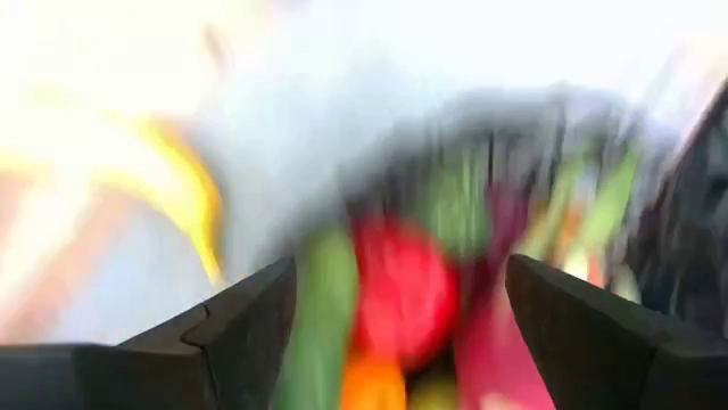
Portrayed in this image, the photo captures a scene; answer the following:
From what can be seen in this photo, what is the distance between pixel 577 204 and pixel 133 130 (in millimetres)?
270

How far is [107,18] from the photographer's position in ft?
0.703

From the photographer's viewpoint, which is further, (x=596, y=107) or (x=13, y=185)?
(x=596, y=107)

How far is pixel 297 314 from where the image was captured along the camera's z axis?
17.4cm

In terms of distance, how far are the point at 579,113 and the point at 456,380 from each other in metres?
0.248

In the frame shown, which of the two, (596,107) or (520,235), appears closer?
(520,235)

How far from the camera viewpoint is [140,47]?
0.221 meters

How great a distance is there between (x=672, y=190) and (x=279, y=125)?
1.193 ft

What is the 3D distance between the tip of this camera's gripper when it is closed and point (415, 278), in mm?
91

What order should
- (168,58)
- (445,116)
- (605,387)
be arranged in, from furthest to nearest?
(445,116) > (168,58) > (605,387)

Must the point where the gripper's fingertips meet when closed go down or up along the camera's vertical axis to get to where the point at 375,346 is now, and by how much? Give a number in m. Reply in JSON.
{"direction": "down", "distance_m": 0.055}

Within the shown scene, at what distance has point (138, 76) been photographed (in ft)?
0.729

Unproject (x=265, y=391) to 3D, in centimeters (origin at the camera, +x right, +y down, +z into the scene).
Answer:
(-2.3, 4.2, 8.4)

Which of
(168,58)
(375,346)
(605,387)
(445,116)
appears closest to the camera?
(605,387)

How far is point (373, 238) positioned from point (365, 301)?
0.034 meters

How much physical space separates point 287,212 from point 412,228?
98 mm

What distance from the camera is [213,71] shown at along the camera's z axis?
234mm

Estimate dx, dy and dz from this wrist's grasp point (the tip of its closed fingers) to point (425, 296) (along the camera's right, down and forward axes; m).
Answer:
(0.022, 0.029, 0.090)

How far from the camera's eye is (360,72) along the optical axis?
0.854 feet

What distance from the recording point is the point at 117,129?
0.223 metres

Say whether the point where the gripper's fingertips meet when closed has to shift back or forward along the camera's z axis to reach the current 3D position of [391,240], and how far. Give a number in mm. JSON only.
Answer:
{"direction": "forward", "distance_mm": 92}

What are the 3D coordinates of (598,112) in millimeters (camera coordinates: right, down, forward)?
(205, -85, 323)

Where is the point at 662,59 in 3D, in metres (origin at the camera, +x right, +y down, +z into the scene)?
(0.272, -0.137, 0.336)

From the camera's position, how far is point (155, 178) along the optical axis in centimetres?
23.1

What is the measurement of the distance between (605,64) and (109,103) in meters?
0.383

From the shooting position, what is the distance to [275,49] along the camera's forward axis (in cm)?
24.3
